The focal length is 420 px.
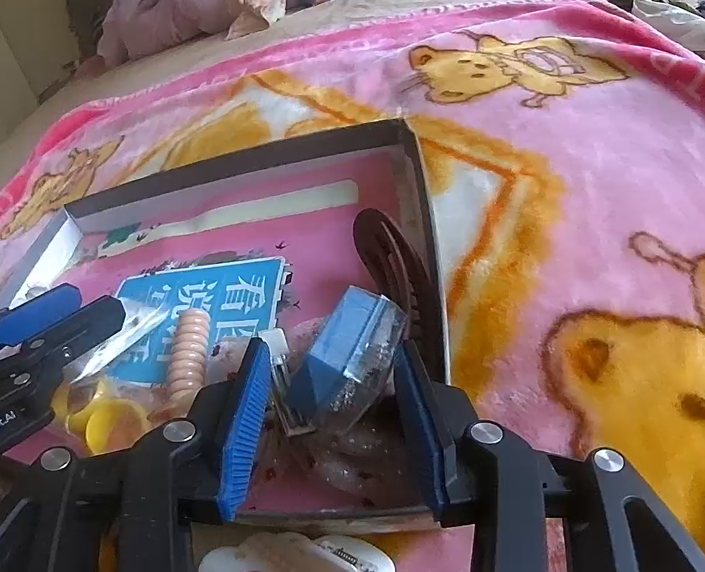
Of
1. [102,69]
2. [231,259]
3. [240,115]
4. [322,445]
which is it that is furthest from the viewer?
[102,69]

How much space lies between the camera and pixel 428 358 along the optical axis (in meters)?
0.141

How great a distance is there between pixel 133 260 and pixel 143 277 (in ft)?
0.103

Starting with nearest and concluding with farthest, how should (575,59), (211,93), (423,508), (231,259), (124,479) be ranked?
1. (124,479)
2. (423,508)
3. (231,259)
4. (575,59)
5. (211,93)

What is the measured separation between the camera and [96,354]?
18.4 centimetres

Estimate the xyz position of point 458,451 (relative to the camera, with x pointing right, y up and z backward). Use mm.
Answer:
(22, -34, -78)

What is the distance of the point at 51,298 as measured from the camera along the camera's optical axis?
0.187 meters

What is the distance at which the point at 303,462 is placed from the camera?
0.137 meters

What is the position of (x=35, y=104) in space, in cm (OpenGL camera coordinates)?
(-217.9, 120.4, -208.2)

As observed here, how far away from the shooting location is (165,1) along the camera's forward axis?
0.957m

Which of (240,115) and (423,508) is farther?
(240,115)

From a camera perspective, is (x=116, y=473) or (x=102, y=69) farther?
(x=102, y=69)

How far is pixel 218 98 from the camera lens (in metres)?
0.473

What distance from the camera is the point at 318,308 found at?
207 millimetres

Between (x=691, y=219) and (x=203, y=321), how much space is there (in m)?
0.273

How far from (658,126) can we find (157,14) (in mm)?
1338

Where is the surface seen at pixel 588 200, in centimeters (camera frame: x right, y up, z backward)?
(13.5, 4.6, -20.9)

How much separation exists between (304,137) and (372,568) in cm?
24.6

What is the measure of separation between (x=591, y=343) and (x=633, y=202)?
103 millimetres

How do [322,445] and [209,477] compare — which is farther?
[322,445]

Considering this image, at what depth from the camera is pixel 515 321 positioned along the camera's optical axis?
17.3 cm

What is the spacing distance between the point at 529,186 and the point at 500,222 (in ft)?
0.120
